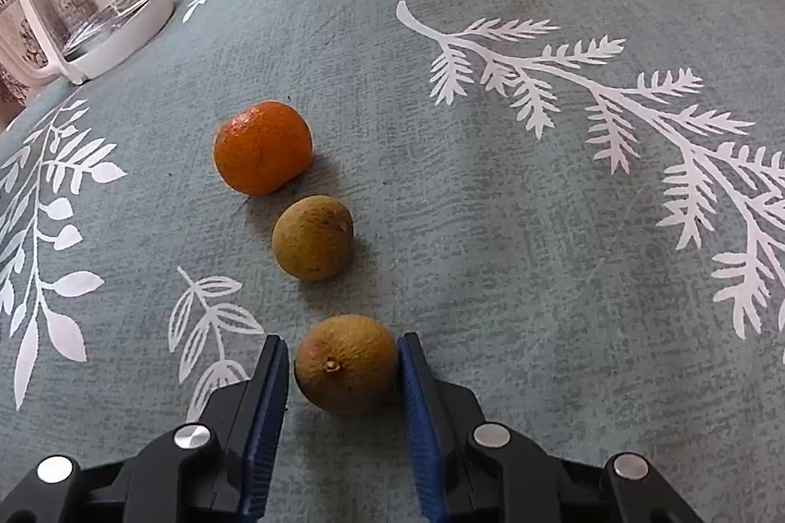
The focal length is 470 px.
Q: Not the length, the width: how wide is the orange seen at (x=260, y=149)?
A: 1.6 inches.
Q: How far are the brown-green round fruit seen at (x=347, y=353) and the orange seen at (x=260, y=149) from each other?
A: 3.6 inches.
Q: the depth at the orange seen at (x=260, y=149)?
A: 6.8 inches.
